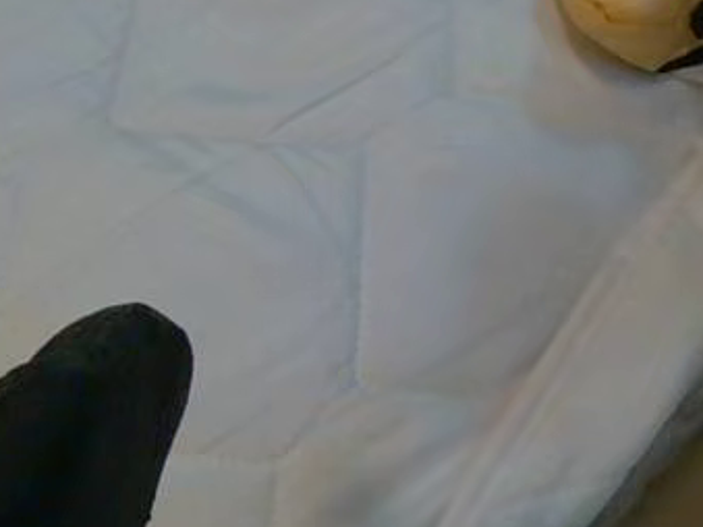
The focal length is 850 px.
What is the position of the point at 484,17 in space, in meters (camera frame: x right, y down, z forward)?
(0.045, -0.084, 0.292)

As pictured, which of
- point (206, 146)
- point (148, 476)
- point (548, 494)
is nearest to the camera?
point (148, 476)

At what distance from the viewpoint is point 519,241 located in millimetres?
266

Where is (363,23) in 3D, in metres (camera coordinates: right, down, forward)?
(0.004, -0.083, 0.300)

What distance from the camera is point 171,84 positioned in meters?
0.298

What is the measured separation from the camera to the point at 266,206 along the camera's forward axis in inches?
10.72

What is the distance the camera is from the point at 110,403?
0.079m

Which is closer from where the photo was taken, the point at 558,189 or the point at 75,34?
the point at 558,189

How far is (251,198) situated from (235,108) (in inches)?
1.42

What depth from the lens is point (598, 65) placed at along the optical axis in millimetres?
278

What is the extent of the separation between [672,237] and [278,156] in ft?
0.427

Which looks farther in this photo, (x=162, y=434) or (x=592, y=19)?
(x=592, y=19)

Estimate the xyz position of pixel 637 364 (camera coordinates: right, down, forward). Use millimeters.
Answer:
(88, 31, 258)

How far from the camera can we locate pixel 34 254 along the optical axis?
274 millimetres

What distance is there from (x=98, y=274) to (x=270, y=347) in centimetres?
6.1

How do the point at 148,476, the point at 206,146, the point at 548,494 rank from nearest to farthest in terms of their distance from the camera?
the point at 148,476
the point at 548,494
the point at 206,146

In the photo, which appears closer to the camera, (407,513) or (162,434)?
(162,434)

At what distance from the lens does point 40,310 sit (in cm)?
26.4

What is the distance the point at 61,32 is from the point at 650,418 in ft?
0.803

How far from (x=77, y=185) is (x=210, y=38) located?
0.071 meters

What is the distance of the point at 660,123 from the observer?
0.274 metres

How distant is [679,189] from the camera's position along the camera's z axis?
27.3 centimetres

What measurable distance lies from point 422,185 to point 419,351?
0.176 feet
